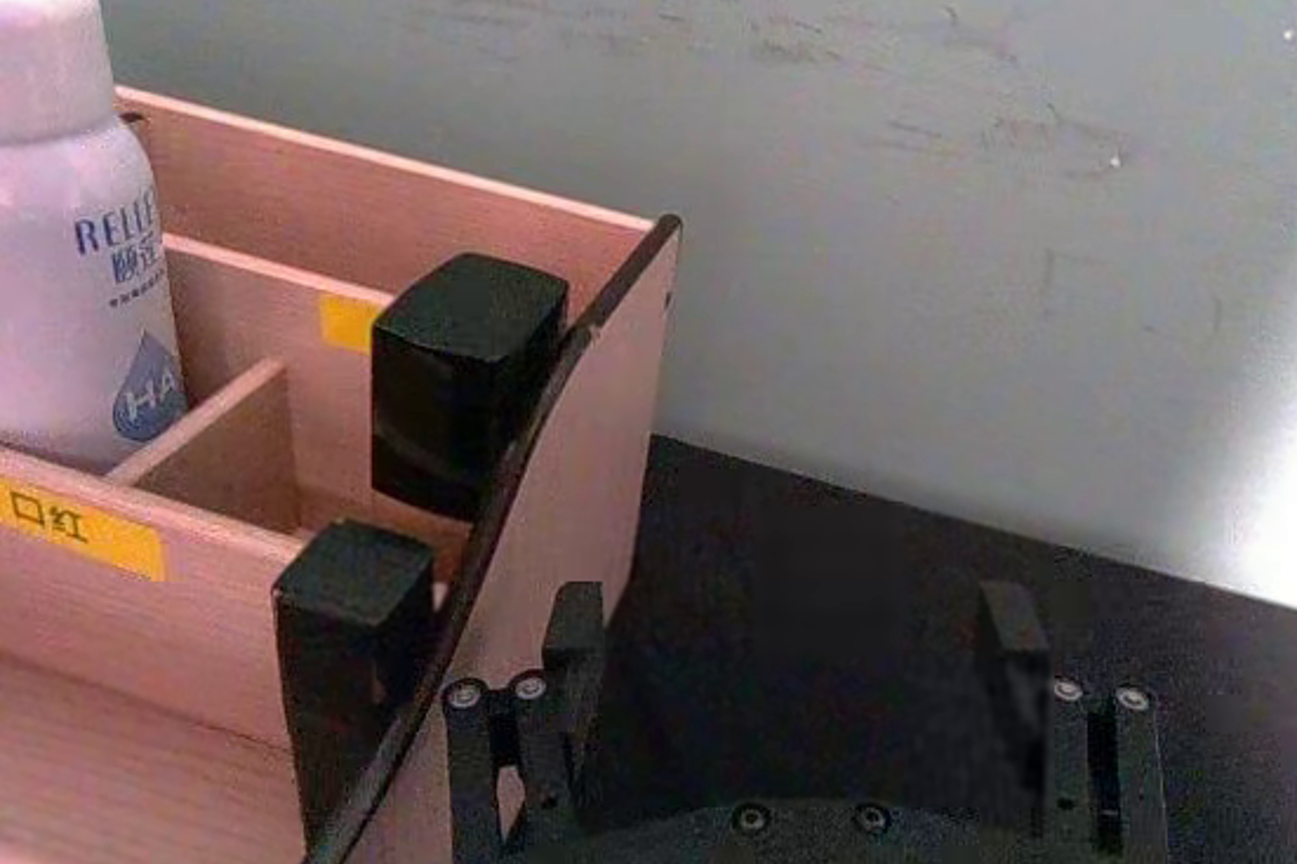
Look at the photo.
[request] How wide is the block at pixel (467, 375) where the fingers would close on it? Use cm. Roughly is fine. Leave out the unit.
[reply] 3
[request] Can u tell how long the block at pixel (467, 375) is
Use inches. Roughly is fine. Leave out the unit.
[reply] 2
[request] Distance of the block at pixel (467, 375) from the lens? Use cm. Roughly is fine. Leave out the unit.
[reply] 17
